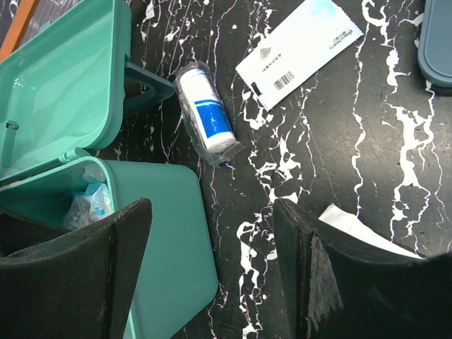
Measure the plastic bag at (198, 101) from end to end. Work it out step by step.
Physical span ≈ 10.6 cm
Edges: (183, 67), (226, 163)
Span in the image = sqrt((226 - 183)^2 + (163 - 67)^2) = 105 px
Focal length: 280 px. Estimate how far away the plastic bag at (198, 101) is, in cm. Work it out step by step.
Distance from the camera = focal length * physical span / span in the image = 280 * 10.6 / 105 = 28.3 cm
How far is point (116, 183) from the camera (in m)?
0.193
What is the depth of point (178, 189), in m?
0.263
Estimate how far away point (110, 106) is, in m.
0.208
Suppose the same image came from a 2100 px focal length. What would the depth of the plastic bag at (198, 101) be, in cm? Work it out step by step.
Distance from the camera = focal length * physical span / span in the image = 2100 * 10.6 / 105 = 212.0 cm
